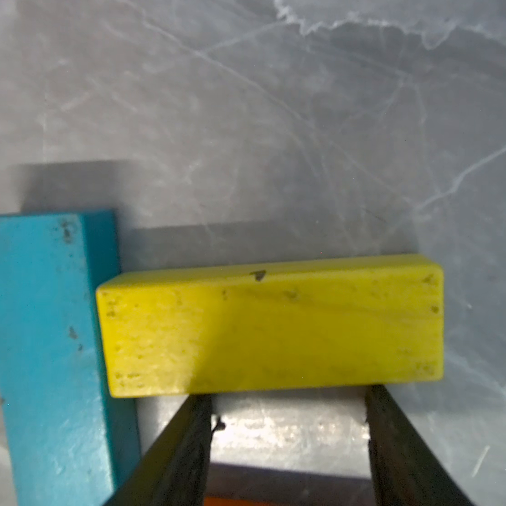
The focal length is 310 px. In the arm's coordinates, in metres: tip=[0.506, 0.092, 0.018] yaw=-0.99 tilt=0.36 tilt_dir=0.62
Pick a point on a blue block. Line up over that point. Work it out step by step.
Blue block: pixel (46, 338)
Spot straight below the gripper: (291, 394)
Offset right in the image: about -0.066 m
Offset up in the image: about 0.024 m
Image right, in the arm's axes = (cos(yaw), sin(yaw)) = (cos(-0.99), sin(-0.99)) = (0.549, -0.836)
Image up, in the arm's axes = (-sin(yaw), cos(yaw)) = (0.836, 0.549)
Move = offset right * image right + offset up * image up = -0.066 * (0.549, -0.836) + 0.024 * (0.836, 0.549) = (-0.016, 0.068) m
New position = tip + move = (0.506, 0.092) + (-0.016, 0.068) = (0.490, 0.160) m
Length of the move = sqrt((-0.016)^2 + 0.068^2) = 0.070 m
Lined up before the move (within 0.02 m)? 0.070 >= 0.02, so no
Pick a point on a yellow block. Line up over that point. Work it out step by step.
Yellow block: pixel (272, 324)
Spot straight below the gripper: (291, 394)
Offset right in the image: about -0.005 m
Offset up in the image: about 0.029 m
Image right, in the arm's axes = (cos(yaw), sin(yaw)) = (cos(-0.99), sin(-0.99)) = (0.549, -0.836)
Image up, in the arm's axes = (-sin(yaw), cos(yaw)) = (0.836, 0.549)
Move = offset right * image right + offset up * image up = -0.005 * (0.549, -0.836) + 0.029 * (0.836, 0.549) = (0.021, 0.020) m
New position = tip + move = (0.506, 0.092) + (0.021, 0.020) = (0.527, 0.112) m
Length of the move = sqrt(0.021^2 + 0.020^2) = 0.029 m
Lined up before the move (within 0.02 m)? 0.029 >= 0.02, so no
